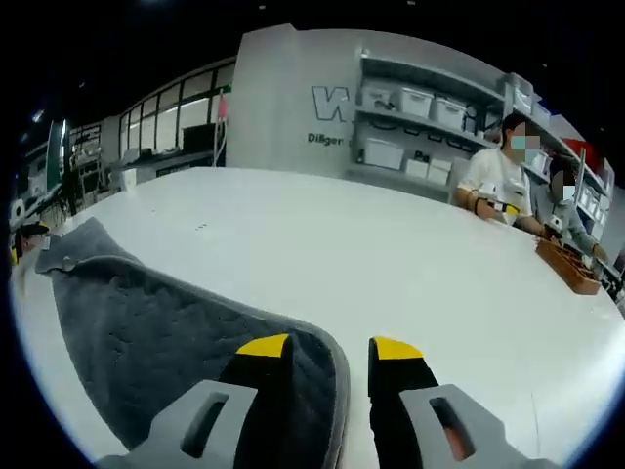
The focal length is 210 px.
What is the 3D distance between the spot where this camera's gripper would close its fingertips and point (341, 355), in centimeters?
2.4

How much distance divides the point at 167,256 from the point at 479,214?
0.953 metres

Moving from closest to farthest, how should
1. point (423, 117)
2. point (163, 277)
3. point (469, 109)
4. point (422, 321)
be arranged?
point (163, 277), point (422, 321), point (423, 117), point (469, 109)

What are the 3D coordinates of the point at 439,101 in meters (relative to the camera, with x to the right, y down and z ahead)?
(1.003, -1.230, 1.257)

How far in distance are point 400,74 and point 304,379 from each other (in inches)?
95.36

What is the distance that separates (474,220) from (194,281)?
0.798 m

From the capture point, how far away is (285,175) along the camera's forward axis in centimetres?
78.5

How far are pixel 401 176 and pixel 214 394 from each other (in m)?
2.037

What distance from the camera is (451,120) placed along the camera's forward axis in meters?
1.323

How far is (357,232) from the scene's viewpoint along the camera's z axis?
37.3 cm

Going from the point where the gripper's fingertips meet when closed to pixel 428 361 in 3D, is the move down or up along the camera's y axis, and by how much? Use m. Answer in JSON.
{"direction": "down", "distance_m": 0.049}

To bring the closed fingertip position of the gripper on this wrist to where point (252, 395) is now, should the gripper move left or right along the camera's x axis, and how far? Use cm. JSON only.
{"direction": "left", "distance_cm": 3.6}

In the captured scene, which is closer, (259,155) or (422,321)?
(422,321)

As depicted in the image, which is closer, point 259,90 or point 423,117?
point 423,117

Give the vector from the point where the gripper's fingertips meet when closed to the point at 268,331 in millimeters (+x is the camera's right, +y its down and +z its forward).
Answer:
(-55, 13, 19)

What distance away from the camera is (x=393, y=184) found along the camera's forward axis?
221.3 centimetres

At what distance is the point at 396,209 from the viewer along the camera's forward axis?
0.535 m

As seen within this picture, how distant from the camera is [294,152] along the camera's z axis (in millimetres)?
2383

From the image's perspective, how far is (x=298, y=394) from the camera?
0.345ft

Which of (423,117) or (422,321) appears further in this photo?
(423,117)

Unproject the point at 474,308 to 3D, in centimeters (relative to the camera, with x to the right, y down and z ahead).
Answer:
(19.4, 8.4, 20.6)

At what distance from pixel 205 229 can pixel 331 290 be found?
248 mm

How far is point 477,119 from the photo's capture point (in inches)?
63.04

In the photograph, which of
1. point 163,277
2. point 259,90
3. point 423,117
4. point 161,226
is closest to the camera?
point 163,277

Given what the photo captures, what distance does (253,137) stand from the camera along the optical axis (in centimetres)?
227.9

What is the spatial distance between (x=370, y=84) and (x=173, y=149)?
315.5cm

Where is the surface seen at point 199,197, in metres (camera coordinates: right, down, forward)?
(-0.329, -0.122, 0.470)
